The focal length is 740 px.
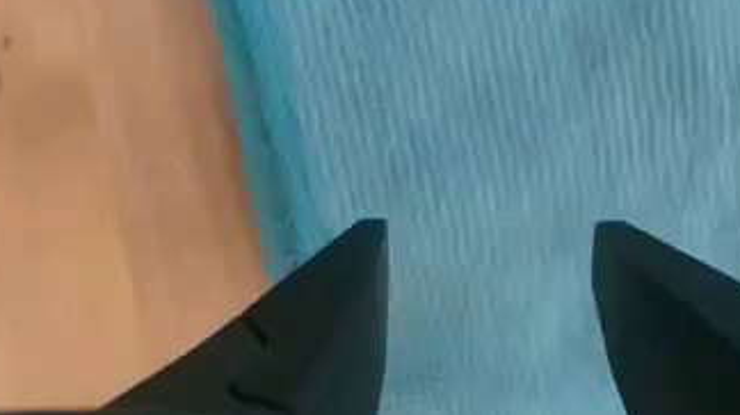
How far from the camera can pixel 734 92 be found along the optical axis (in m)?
0.117

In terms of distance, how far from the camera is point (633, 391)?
0.092 metres

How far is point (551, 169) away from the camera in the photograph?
124 mm

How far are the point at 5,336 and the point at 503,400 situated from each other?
8.9 centimetres

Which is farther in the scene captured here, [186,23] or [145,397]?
[186,23]

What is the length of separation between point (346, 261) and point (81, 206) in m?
0.064

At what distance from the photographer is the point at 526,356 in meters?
0.134

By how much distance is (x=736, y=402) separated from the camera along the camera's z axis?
2.68 inches

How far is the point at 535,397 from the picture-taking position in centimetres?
13.6

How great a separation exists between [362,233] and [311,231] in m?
0.033

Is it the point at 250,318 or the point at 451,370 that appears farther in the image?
the point at 451,370

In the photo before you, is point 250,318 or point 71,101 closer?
point 250,318

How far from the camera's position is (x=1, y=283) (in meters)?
0.138

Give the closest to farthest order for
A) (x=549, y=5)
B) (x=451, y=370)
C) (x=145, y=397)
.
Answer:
(x=145, y=397), (x=549, y=5), (x=451, y=370)

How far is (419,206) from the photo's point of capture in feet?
0.418

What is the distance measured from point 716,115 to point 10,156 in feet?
0.390

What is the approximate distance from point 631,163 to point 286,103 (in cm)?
5.9

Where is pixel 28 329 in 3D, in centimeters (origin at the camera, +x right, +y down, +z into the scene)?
(-6.0, 2.1, 14.0)

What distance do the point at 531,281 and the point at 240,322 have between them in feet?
0.227

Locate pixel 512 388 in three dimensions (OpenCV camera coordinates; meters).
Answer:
(0.026, 0.033, 0.136)

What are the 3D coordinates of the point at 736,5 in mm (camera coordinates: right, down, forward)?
(60, -33, 113)

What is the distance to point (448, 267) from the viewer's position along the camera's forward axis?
13.0cm

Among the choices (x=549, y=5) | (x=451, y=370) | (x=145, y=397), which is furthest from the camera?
(x=451, y=370)
